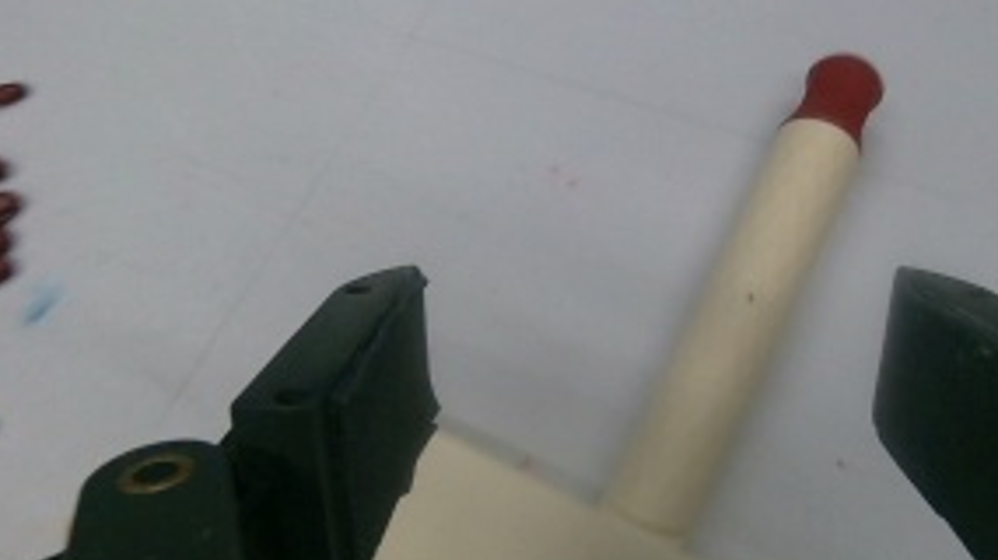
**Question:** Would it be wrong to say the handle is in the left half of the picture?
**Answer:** Yes

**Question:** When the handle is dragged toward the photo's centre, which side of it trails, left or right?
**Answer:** Right

